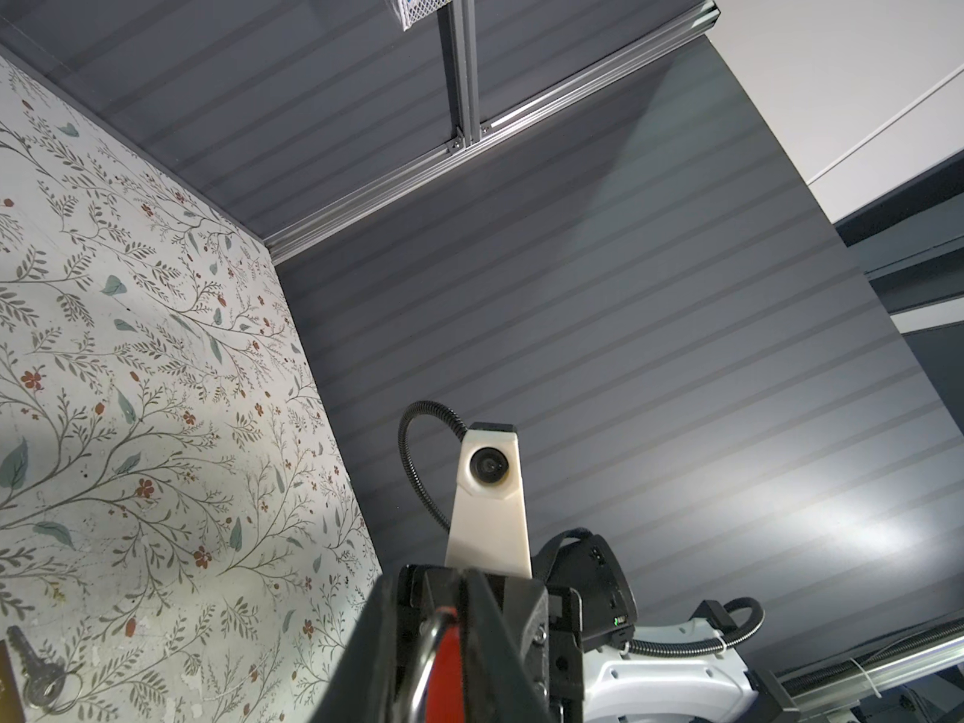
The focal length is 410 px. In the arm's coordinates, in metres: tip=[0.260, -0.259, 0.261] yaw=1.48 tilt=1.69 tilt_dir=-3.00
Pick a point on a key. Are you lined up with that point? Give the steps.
Key: pixel (38, 672)
Where the gripper would land if it went straight down: left of the image
Error right in the image: about 0.021 m
Error up in the image: about 0.105 m
Image right, in the arm's axes = (cos(yaw), sin(yaw)) = (cos(1.48), sin(1.48)) = (0.091, 0.996)
Image up, in the arm's axes = (-sin(yaw), cos(yaw)) = (-0.996, 0.091)
Move = error right * image right + error up * image up = 0.021 * (0.091, 0.996) + 0.105 * (-0.996, 0.091) = (-0.103, 0.030) m
Target = tip + move = (0.260, -0.259) + (-0.103, 0.030) = (0.157, -0.229) m
Length of the move = sqrt((-0.103)^2 + 0.030^2) = 0.107 m
Lined up (within 0.02 m)? 0.107 >= 0.02, so no
